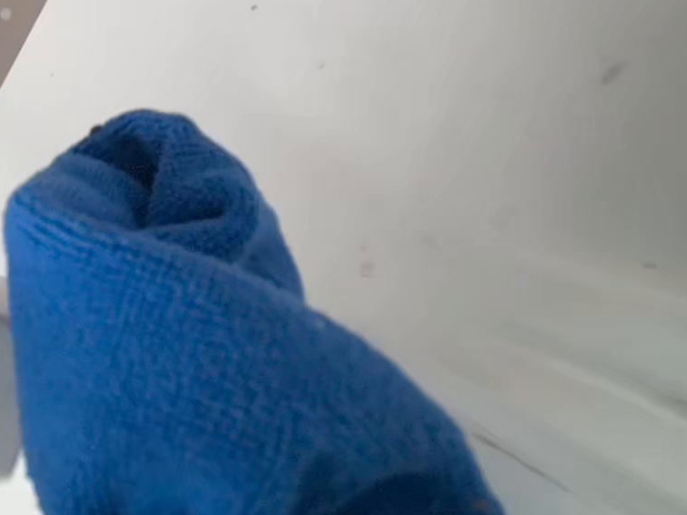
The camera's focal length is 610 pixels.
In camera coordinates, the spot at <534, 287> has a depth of 219 mm.
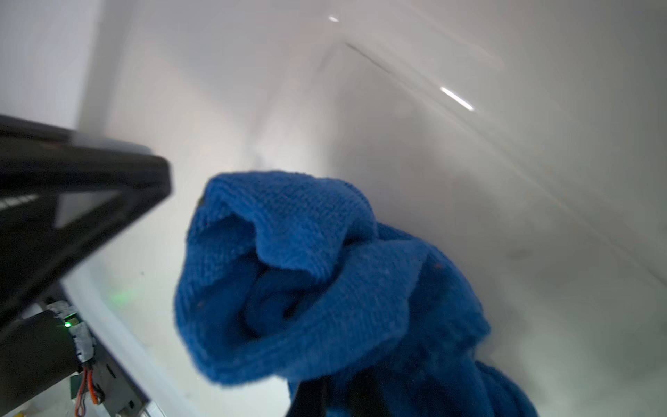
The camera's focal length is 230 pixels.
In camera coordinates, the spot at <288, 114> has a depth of 108 mm.
